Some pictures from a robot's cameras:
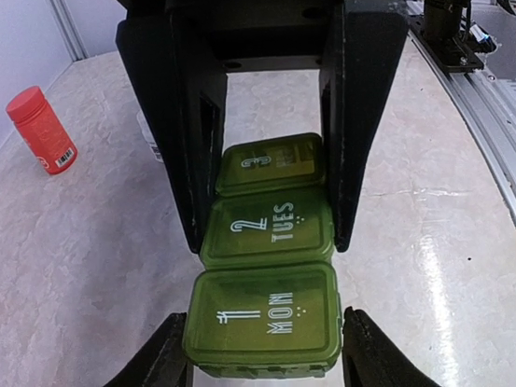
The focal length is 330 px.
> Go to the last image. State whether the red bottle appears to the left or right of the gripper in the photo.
left
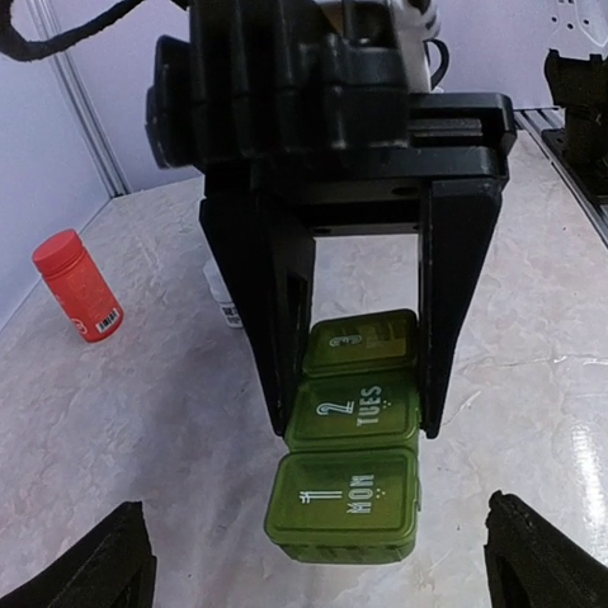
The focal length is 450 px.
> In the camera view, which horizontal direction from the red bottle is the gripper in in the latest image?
right
